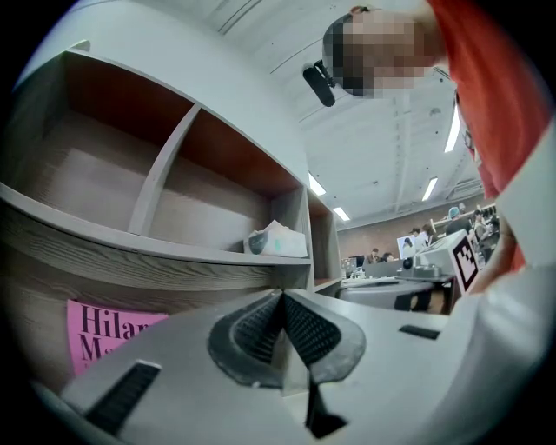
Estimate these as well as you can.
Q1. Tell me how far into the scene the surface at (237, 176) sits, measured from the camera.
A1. About 32.1 cm.

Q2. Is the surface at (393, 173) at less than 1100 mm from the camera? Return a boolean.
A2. False

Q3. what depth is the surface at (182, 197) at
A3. About 22.5 cm.

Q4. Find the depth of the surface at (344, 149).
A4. About 202.4 cm.

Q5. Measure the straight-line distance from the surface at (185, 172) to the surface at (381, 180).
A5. About 372.4 cm.

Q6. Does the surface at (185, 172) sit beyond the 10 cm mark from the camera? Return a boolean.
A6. True

